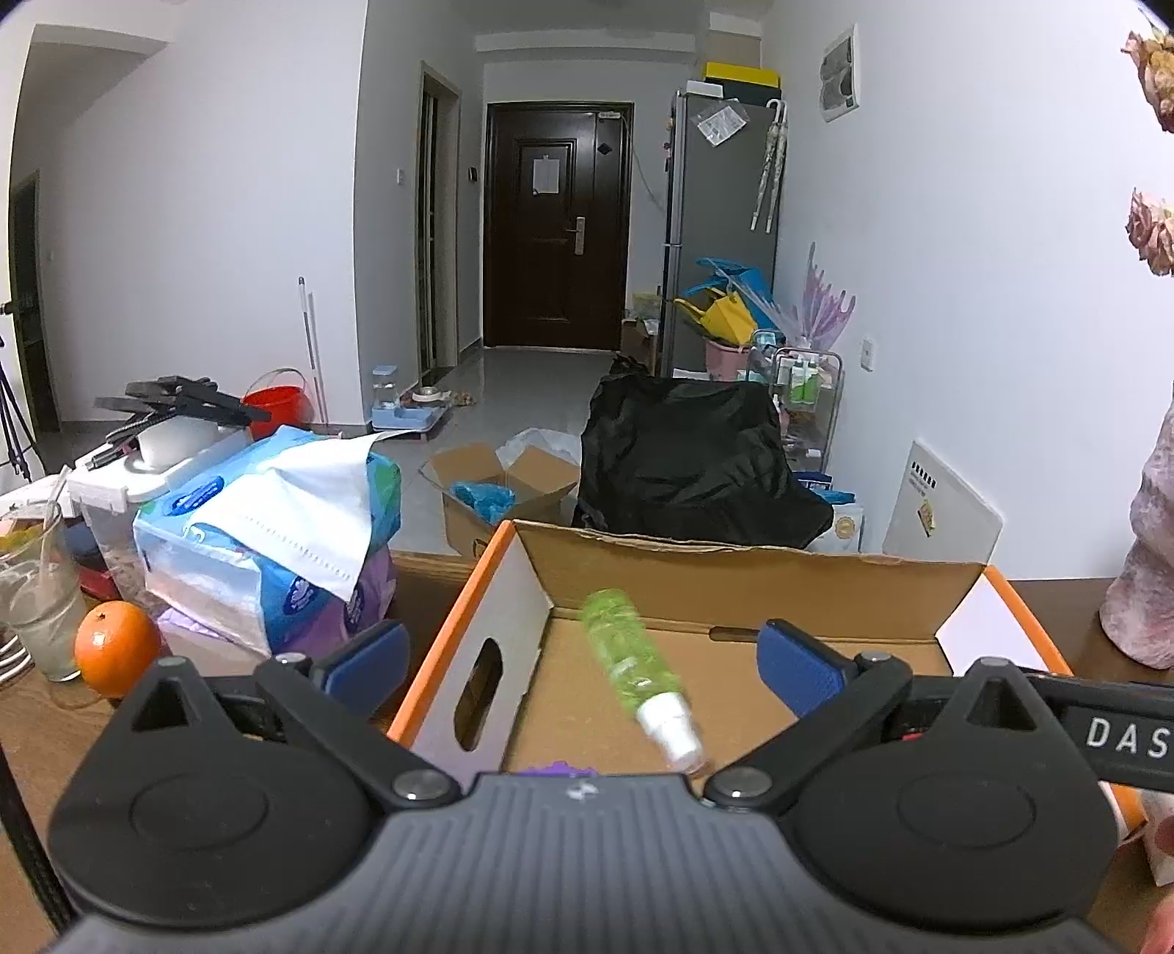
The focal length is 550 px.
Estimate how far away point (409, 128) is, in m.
2.446
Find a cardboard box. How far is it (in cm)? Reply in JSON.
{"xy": [540, 478], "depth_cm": 168.9}
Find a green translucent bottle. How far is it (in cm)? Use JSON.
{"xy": [642, 680], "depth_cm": 28.6}
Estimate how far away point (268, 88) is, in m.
1.721
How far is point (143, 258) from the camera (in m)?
2.048
